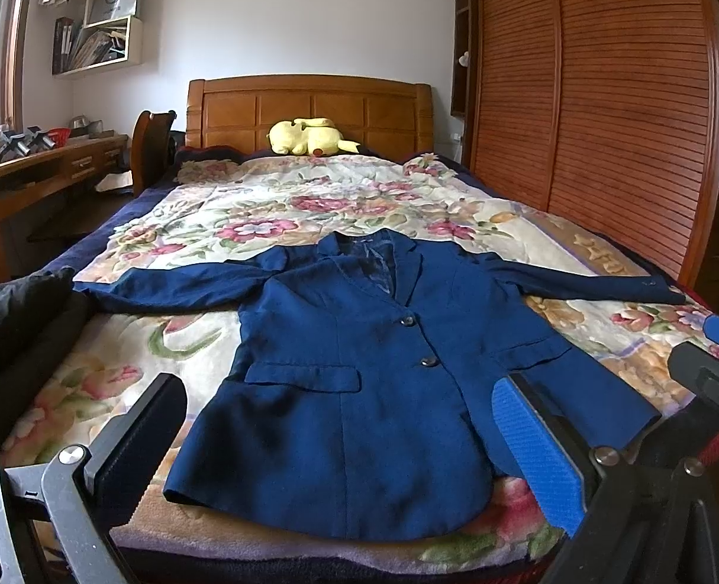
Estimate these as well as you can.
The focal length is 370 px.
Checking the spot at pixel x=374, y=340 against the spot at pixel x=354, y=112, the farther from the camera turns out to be the spot at pixel x=354, y=112.
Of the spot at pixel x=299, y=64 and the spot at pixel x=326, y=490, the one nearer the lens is the spot at pixel x=326, y=490.
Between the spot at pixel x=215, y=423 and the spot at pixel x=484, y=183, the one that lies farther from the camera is the spot at pixel x=484, y=183.
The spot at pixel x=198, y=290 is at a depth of 52.5 centimeters.
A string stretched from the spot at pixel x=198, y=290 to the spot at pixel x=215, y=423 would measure 30.8 centimeters.
